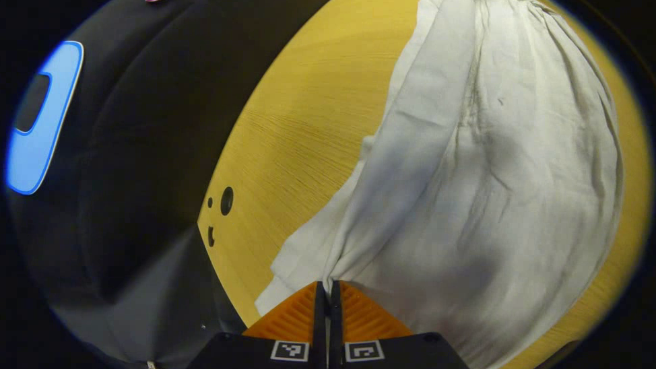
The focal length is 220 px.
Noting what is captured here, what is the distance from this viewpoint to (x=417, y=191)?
0.450ft

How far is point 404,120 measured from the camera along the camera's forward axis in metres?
0.148

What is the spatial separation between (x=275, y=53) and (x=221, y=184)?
13.99 inches

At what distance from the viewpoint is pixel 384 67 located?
0.197 m

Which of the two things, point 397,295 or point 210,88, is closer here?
point 397,295

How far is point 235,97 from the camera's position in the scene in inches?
15.77

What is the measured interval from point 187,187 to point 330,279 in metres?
0.429

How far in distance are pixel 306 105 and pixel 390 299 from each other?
26.8 centimetres

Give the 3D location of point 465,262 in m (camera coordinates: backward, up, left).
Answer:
(-0.103, -0.053, -0.083)

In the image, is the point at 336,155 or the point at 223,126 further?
the point at 223,126

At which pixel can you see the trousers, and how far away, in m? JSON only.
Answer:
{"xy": [492, 165], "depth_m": 0.108}

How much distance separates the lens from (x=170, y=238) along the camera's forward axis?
0.421m

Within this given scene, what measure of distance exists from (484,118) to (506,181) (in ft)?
0.176

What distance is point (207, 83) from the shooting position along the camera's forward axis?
1.076 feet

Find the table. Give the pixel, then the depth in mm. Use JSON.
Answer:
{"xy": [309, 124], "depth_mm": 254}

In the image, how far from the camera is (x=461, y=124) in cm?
13.0

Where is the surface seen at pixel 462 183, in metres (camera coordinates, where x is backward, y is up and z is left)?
(-0.119, 0.001, -0.086)

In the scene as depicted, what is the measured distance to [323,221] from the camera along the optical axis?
0.580 feet

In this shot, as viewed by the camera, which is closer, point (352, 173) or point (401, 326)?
point (401, 326)
